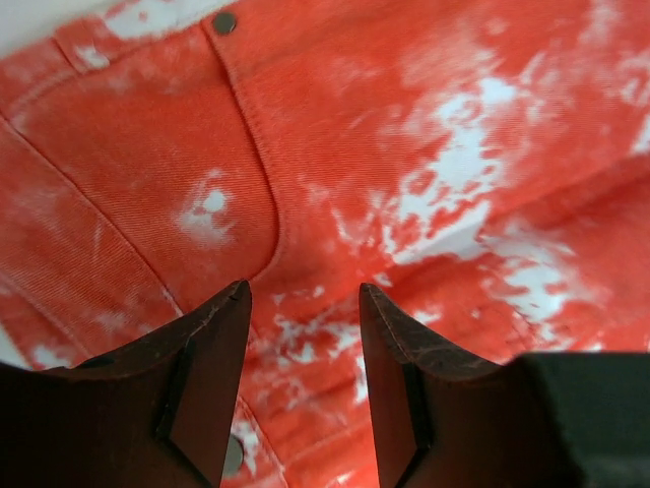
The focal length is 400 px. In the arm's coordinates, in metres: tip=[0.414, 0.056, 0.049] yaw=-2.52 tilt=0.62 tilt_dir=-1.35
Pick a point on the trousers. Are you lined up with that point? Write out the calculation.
Trousers: at (406, 154)
Spot straight below the gripper: (290, 270)
Gap right in the image ~ 0.050 m
Gap up in the image ~ 0.048 m
Image right, in the arm's axes = (cos(yaw), sin(yaw)) = (cos(-2.52), sin(-2.52)) = (-0.813, -0.582)
Image up, in the arm's axes = (-sin(yaw), cos(yaw)) = (0.582, -0.813)
Move = gap right * image right + gap up * image up = 0.050 * (-0.813, -0.582) + 0.048 * (0.582, -0.813) = (-0.013, -0.068) m
New position = tip + move = (0.414, 0.056) + (-0.013, -0.068) = (0.401, -0.012) m
Distance to move = sqrt((-0.013)**2 + (-0.068)**2) = 0.069 m
Lined up (within 0.02 m)? 0.069 >= 0.02, so no
